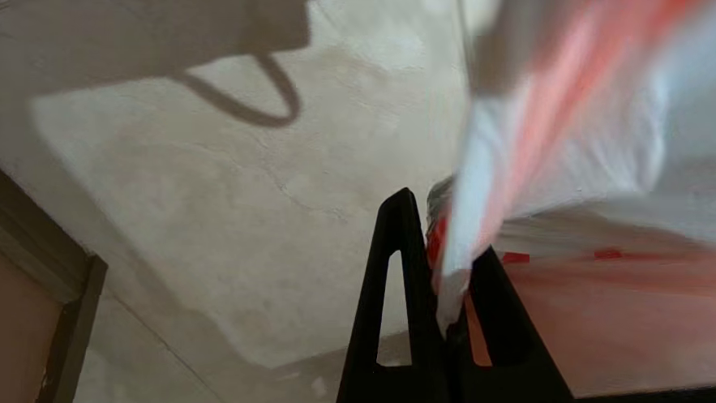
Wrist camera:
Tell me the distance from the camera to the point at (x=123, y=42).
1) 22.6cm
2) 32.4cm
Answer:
2) 32.4cm
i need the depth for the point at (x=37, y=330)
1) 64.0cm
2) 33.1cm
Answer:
2) 33.1cm
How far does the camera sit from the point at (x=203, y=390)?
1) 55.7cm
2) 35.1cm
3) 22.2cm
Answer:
1) 55.7cm
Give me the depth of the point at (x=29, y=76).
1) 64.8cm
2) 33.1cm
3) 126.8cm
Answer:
2) 33.1cm
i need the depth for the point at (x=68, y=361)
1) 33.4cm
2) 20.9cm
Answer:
1) 33.4cm
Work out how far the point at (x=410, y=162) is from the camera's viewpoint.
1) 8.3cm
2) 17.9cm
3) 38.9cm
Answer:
3) 38.9cm
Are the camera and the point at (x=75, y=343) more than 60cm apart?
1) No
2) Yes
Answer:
1) No
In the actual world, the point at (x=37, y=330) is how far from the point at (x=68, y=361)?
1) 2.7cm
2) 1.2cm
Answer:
1) 2.7cm
